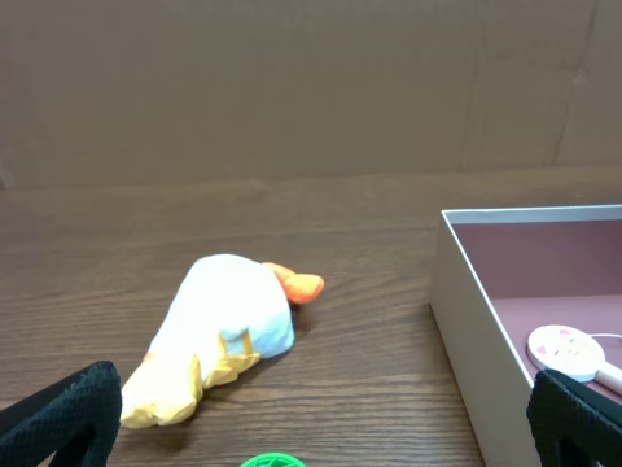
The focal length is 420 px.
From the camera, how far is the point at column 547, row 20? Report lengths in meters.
0.515
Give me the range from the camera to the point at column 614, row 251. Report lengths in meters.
0.338
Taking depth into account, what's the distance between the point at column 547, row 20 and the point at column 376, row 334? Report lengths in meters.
0.462
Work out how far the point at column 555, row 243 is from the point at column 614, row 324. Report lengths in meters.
0.082
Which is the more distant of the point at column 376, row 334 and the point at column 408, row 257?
point at column 408, row 257
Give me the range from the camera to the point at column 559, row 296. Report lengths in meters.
0.362
